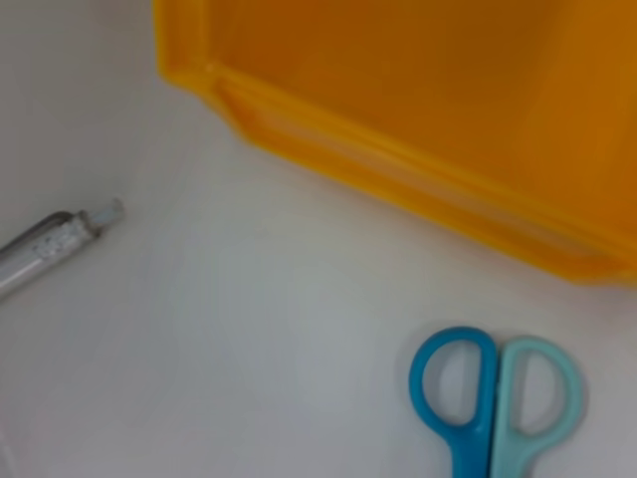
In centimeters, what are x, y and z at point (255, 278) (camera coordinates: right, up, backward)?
(-2.4, -1.3, -20.6)

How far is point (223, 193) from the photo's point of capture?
212 mm

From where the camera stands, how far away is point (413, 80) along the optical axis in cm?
21.1

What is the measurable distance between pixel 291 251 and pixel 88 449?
9.3cm

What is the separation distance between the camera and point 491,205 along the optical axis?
153 millimetres

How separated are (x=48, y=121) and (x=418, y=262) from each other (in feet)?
0.467

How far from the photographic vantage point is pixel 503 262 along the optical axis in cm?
20.2

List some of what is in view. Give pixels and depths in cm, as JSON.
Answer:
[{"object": "blue scissors", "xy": [497, 389], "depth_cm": 19.3}, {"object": "yellow trash bin", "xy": [448, 111], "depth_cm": 20.9}]

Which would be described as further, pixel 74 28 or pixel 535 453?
pixel 74 28

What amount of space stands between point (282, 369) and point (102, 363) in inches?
2.41

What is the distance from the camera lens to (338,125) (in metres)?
0.152

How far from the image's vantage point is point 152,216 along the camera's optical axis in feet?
0.697

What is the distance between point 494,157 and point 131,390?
145 mm

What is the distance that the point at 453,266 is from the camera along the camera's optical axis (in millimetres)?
202

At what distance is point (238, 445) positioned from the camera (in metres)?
0.198

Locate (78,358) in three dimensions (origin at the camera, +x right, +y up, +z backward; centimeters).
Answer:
(-8.4, -4.0, -20.6)
